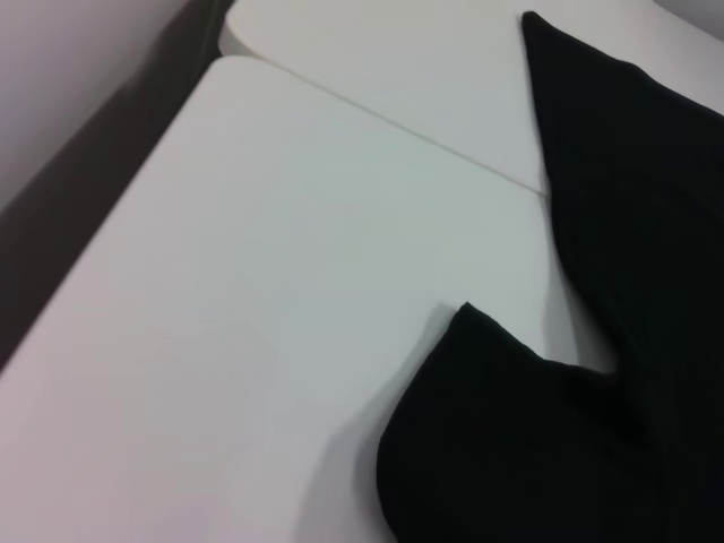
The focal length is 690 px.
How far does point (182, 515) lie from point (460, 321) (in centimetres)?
15.6

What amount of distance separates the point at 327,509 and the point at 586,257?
239 millimetres

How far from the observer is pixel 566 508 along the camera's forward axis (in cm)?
27.1

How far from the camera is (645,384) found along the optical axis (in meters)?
0.340

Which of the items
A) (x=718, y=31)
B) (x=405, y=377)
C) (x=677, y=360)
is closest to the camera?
(x=405, y=377)

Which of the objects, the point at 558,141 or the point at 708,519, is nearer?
the point at 708,519

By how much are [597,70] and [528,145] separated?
183 millimetres

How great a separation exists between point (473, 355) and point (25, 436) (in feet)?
0.588

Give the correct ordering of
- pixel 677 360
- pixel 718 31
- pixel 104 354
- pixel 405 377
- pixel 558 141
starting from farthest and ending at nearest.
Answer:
pixel 718 31 > pixel 558 141 > pixel 677 360 > pixel 405 377 > pixel 104 354

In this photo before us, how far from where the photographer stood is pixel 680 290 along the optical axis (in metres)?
0.417

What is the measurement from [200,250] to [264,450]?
0.291 ft

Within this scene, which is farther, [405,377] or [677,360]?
[677,360]

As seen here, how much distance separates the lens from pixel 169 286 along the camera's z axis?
257 millimetres

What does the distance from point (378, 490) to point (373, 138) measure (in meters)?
0.213

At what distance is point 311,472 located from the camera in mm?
232

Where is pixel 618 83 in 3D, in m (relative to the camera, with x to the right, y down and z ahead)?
(0.227, -0.165, 0.599)

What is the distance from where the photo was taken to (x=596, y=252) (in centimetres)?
40.4

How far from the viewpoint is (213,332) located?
253mm

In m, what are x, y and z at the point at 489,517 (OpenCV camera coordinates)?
(0.049, 0.088, 0.252)

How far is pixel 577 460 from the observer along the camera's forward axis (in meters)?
0.289

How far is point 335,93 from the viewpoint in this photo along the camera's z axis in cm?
40.4

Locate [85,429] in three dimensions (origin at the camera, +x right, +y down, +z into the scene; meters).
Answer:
(-0.081, 0.046, 0.209)

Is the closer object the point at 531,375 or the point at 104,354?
the point at 104,354
